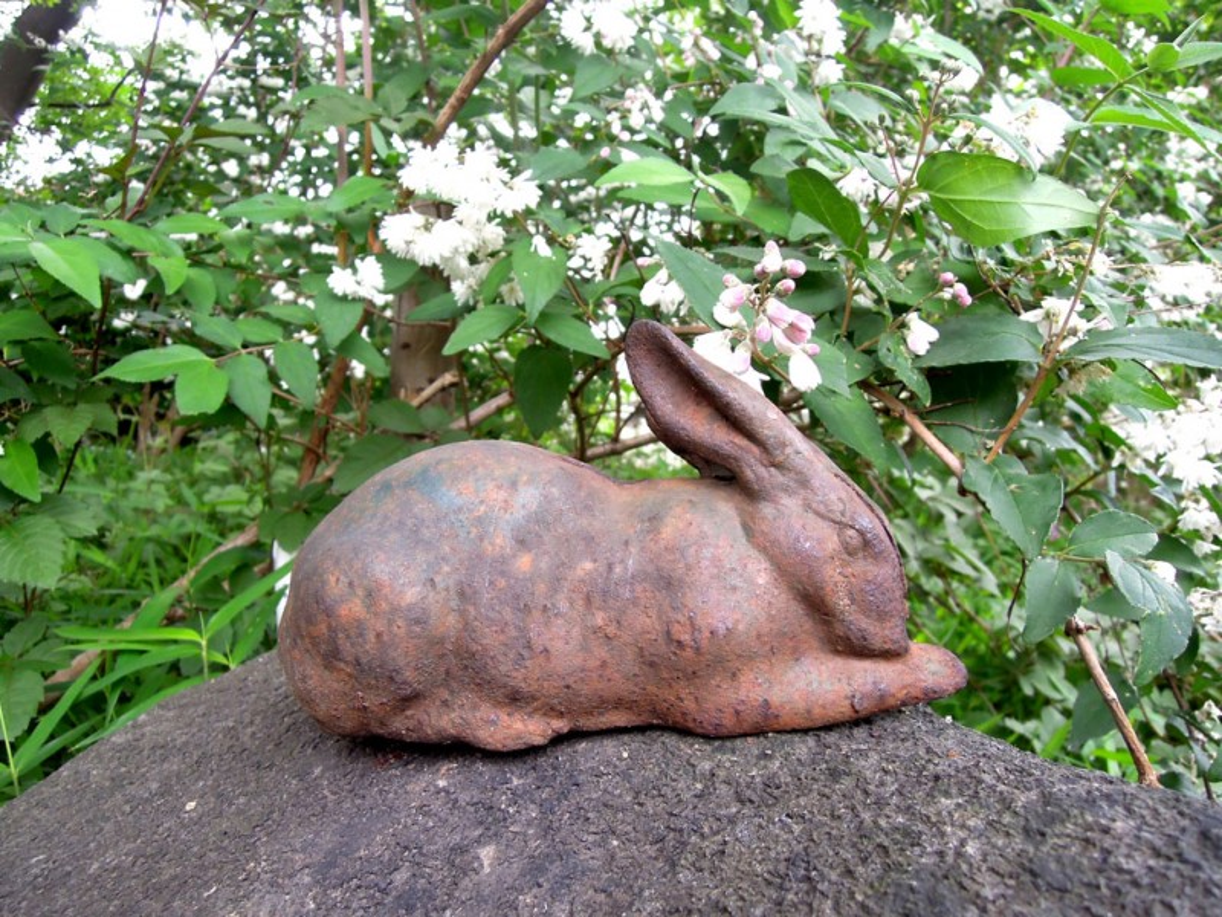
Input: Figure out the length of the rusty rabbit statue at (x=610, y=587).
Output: It measures roughly 0.241 m.
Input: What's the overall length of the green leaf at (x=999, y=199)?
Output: I'd guess 0.074 m.
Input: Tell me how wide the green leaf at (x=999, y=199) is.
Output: I'd estimate 0.035 m.
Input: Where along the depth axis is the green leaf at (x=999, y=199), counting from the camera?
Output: That's 0.538 m.
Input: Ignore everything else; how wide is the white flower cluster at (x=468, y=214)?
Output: Something like 0.065 m.
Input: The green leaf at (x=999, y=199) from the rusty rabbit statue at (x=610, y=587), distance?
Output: approx 0.221 m
